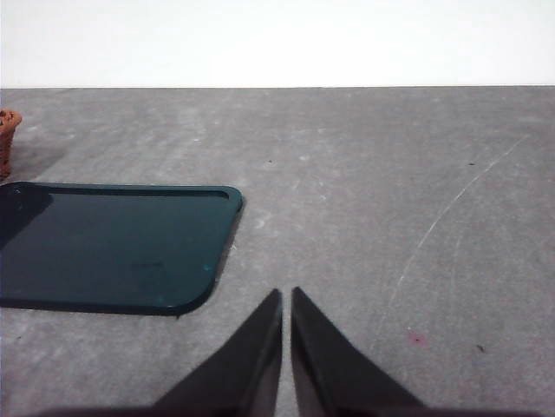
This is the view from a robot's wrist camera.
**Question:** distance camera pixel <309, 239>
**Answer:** 33.6 cm, roughly.

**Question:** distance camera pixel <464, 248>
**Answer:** 31.8 cm, roughly.

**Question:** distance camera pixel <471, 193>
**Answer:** 38.5 cm, roughly.

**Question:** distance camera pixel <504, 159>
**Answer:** 44.2 cm, roughly.

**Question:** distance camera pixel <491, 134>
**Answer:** 49.8 cm, roughly.

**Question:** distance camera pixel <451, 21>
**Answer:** 61.1 cm, roughly.

